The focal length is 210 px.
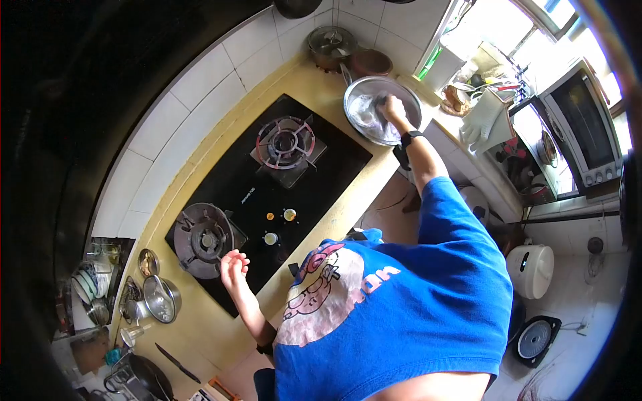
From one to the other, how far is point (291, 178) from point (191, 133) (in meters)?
0.395

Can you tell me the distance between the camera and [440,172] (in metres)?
0.342

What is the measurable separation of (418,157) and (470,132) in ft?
1.976

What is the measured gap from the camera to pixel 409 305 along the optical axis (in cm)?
19.1

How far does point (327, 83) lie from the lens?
2.463ft

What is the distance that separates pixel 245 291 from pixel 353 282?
238mm

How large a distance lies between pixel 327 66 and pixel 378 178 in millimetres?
527

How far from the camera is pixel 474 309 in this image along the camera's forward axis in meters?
0.139

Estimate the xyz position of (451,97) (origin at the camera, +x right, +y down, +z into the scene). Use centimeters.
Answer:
(63.8, -52.3, 78.9)

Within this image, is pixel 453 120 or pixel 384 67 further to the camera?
pixel 453 120

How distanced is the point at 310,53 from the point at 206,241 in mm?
853

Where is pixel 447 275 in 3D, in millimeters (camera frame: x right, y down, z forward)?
(137, 83, 188)

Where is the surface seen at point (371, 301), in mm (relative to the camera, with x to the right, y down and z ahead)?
(57, 121, 223)

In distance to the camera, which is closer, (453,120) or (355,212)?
(355,212)

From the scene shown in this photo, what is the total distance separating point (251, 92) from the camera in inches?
26.30

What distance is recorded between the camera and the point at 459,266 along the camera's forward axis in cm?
18.4

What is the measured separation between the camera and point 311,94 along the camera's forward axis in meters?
0.738

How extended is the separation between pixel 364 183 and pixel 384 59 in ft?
1.641

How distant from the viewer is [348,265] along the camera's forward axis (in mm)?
305

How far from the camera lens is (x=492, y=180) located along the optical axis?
779 millimetres
